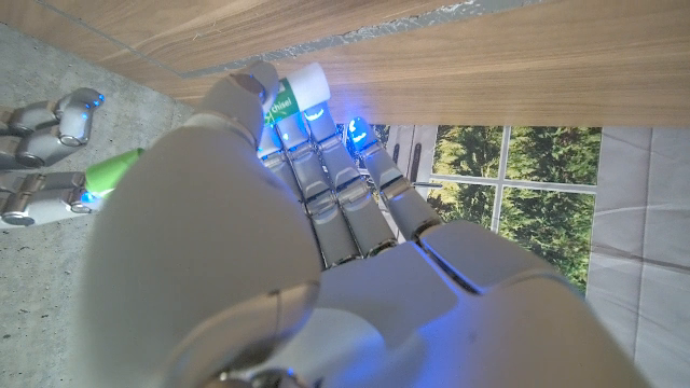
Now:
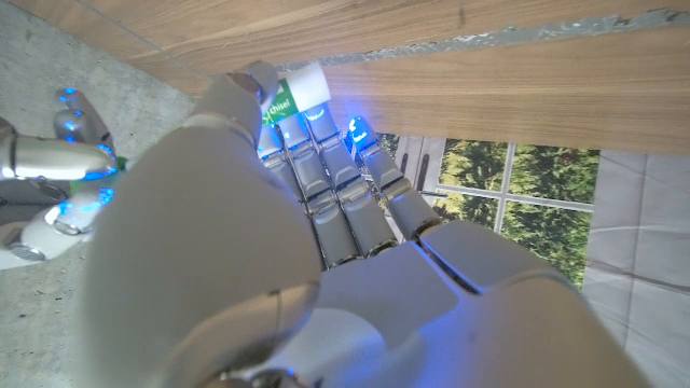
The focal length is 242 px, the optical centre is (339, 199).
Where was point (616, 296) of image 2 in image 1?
[624, 282]
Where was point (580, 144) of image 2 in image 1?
[580, 122]
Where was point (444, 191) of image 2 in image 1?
[439, 181]
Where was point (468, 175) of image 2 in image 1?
[463, 162]
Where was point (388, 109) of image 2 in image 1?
[375, 97]
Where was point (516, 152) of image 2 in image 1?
[512, 135]
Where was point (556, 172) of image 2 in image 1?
[556, 154]
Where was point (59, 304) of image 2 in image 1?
[46, 321]
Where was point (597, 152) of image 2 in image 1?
[599, 129]
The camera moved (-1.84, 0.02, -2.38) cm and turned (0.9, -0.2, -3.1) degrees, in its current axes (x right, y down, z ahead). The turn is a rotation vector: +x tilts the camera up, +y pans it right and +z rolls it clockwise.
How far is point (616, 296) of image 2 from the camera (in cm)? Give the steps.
Match in image 1: (624, 282)
Lens distortion: small, but non-square pixels can throw off triangulation
Depth by eye ≈ 34.0 cm
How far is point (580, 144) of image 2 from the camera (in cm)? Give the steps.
Match in image 1: (580, 122)
Lens distortion: small
Corrected for the turn = (580, 122) rotated by (-0.9, 0.2, 3.1) degrees = (584, 139)
Shift in y = 139 - 144 = -5 px, too small to triangulate
Depth by eye ≈ 37.6 cm
